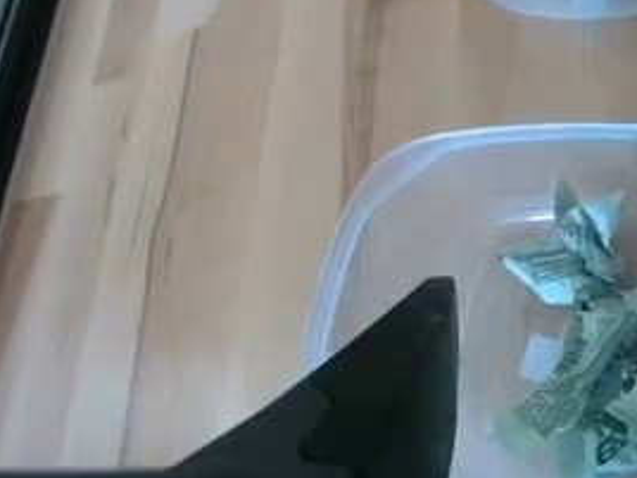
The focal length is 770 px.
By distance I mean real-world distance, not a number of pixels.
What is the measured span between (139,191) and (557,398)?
228 mm

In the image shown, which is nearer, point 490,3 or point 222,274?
point 490,3

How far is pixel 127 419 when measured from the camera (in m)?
0.32

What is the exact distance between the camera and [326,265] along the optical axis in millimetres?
265

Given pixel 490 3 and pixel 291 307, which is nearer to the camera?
pixel 490 3

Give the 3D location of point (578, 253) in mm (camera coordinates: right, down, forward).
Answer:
(64, 4, 182)

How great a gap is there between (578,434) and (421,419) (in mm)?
108

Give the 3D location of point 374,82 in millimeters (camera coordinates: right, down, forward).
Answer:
(20, -56, 276)

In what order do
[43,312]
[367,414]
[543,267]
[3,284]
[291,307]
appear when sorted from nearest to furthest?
[367,414] < [543,267] < [291,307] < [43,312] < [3,284]

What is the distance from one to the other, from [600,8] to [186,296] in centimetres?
18.7

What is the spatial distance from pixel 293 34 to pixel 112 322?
0.14 meters

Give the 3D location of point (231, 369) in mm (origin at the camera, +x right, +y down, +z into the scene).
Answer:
(-28, 45, 285)

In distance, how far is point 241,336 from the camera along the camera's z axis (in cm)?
28.6

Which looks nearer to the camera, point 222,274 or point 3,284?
point 222,274

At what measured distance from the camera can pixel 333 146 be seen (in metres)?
0.28

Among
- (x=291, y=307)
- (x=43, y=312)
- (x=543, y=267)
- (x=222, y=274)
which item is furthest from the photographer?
(x=43, y=312)

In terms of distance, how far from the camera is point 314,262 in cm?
27.2

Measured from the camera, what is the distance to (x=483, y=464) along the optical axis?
203 millimetres

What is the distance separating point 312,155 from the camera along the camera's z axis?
0.942ft

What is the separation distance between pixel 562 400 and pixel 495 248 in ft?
0.20

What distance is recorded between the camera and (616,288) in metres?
0.19

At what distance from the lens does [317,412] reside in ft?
0.23

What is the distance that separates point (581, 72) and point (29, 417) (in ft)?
0.88
